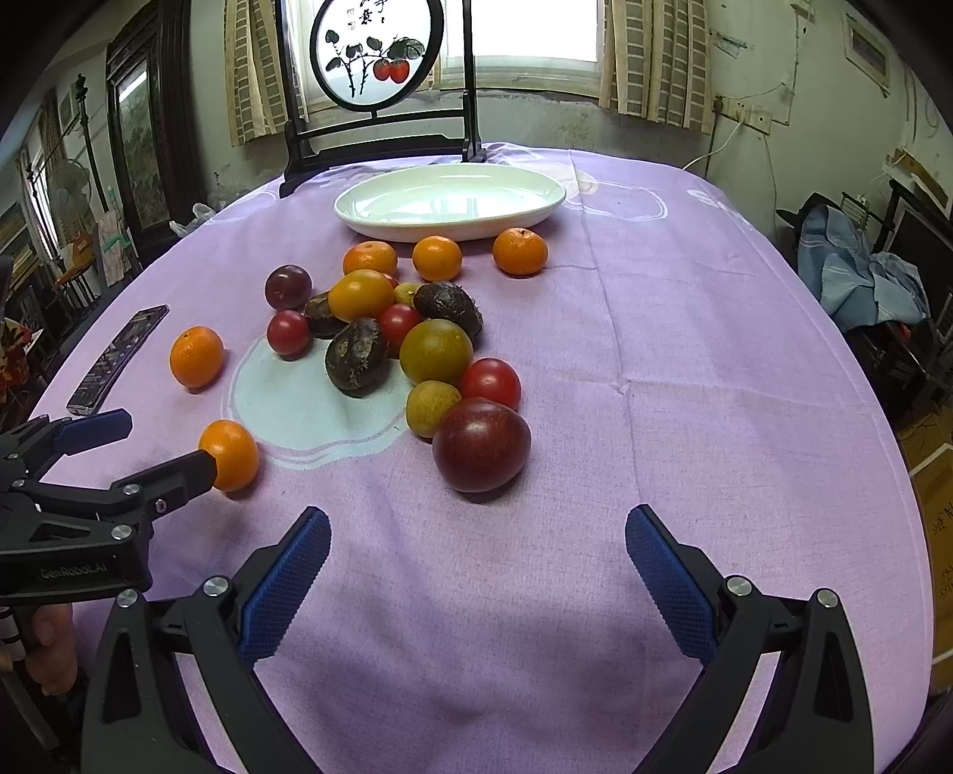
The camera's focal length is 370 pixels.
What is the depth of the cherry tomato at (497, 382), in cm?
17.3
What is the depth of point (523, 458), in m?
0.14
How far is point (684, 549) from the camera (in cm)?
7.9
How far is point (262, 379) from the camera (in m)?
0.21
